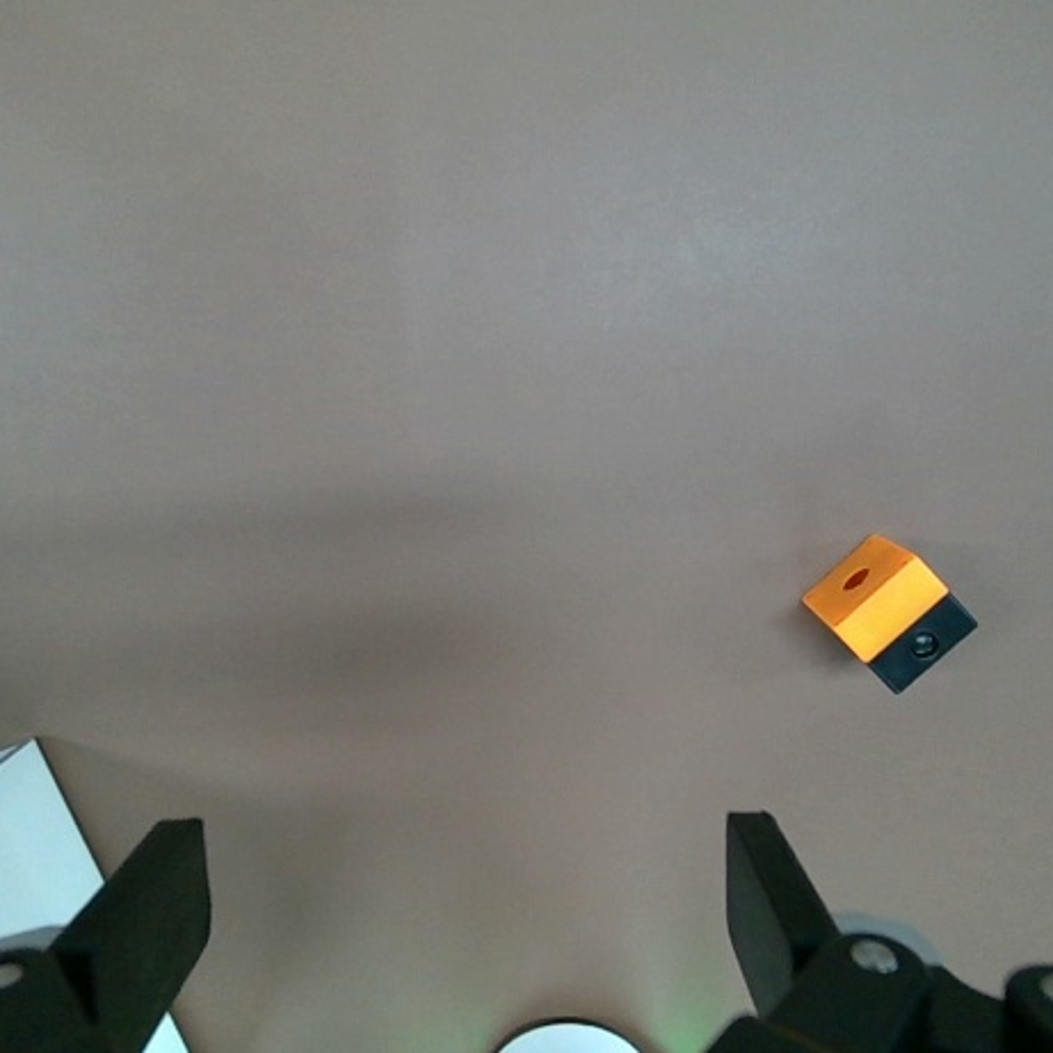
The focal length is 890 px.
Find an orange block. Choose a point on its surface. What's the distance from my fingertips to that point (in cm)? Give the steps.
Where the fingertips would meet: at (468, 830), depth ≈ 16.4 cm
Orange block: at (882, 585), depth ≈ 56.8 cm
Forward = object depth − fingertip depth = 56.8 − 16.4 = 40.4 cm
Right of the fingertips ≈ 24.1 cm
Down from the fingertips ≈ -1.0 cm
Distance = √(forward² + right² + down²) = √(40.4² + 24.1² + (-1.0)²) = 47.1 cm
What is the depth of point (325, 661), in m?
0.657
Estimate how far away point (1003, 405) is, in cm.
61.7
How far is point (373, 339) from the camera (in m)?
0.616
